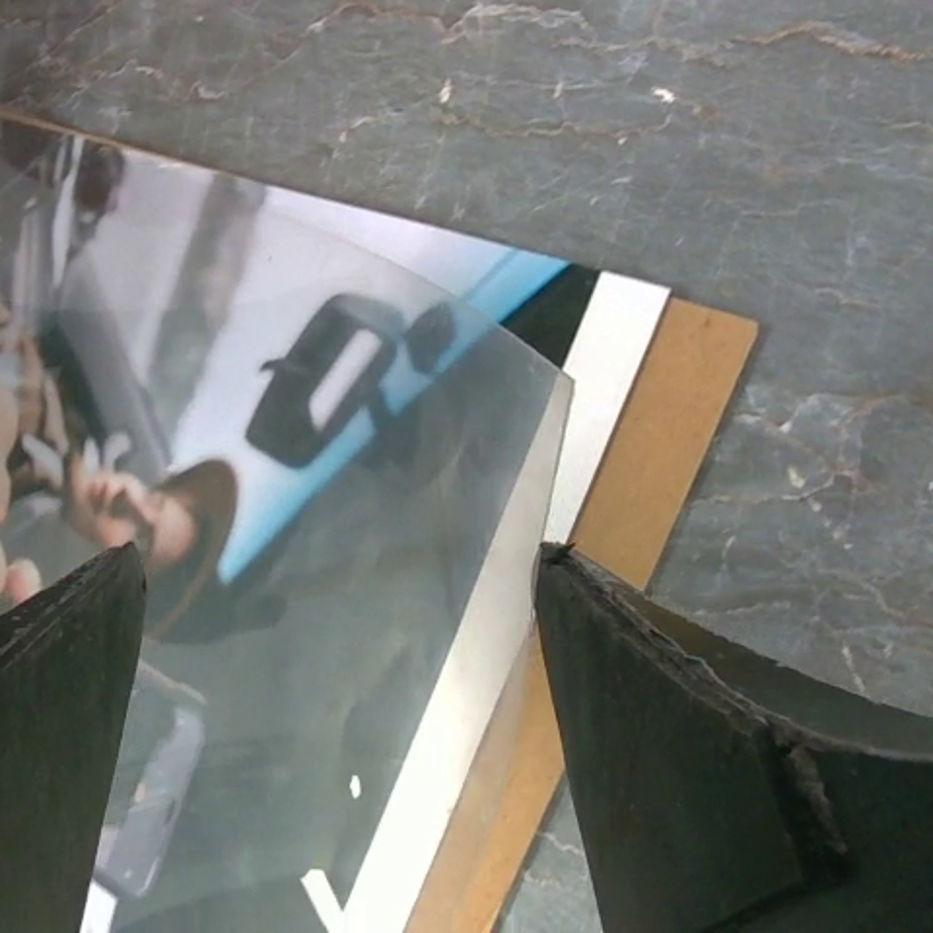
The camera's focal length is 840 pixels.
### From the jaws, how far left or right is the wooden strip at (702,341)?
0.084 m right.

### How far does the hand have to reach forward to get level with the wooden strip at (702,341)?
Roughly 0.064 m.

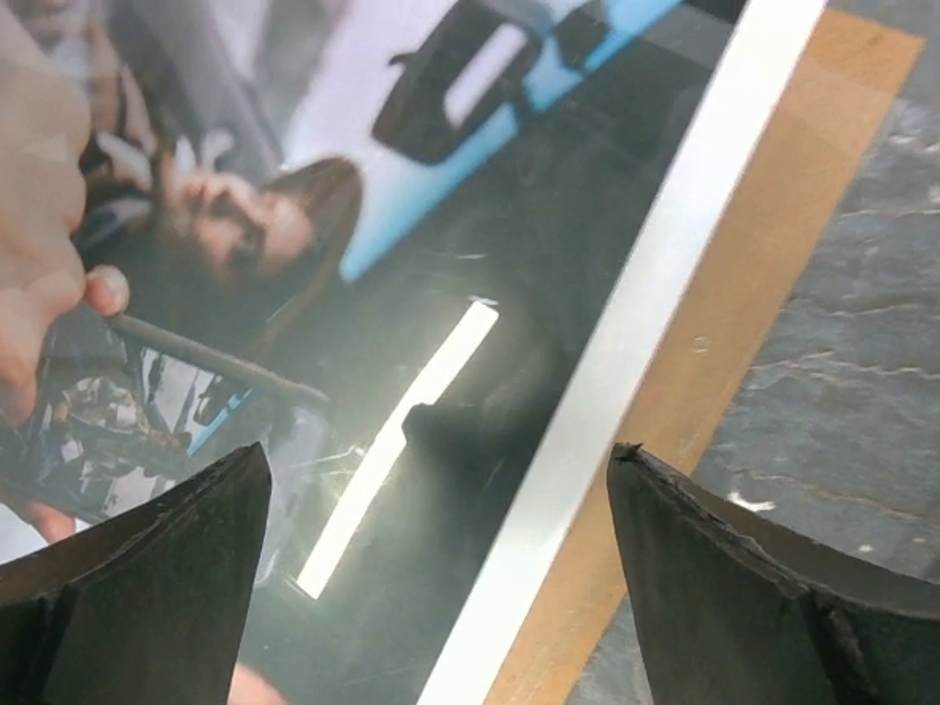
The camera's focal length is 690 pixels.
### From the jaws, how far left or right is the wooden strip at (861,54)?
0.106 m right.

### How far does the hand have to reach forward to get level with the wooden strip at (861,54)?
Roughly 0.090 m.

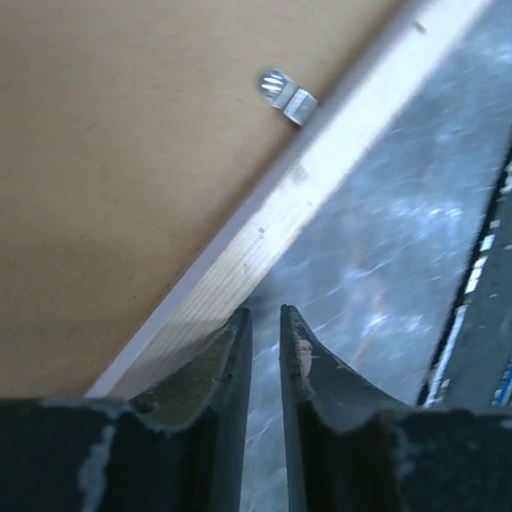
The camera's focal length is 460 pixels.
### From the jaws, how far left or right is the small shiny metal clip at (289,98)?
0.008 m right.

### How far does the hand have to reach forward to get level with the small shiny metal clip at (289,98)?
Roughly 0.035 m.

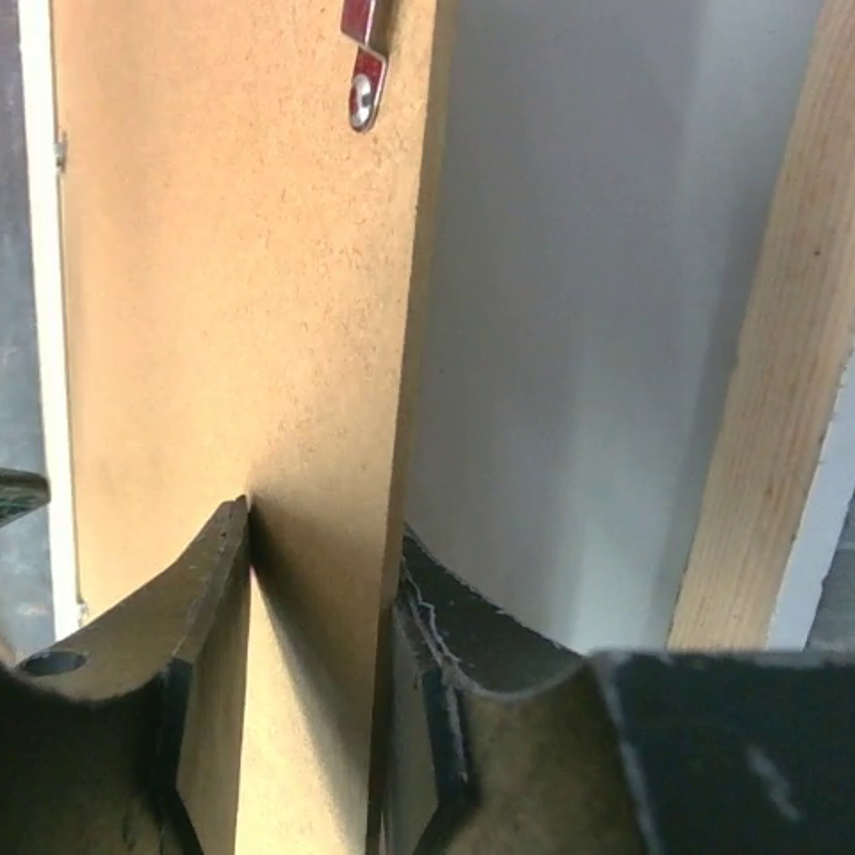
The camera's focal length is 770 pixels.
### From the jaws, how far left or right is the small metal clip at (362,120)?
0.007 m right.

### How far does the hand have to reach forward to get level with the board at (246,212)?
Roughly 0.029 m.

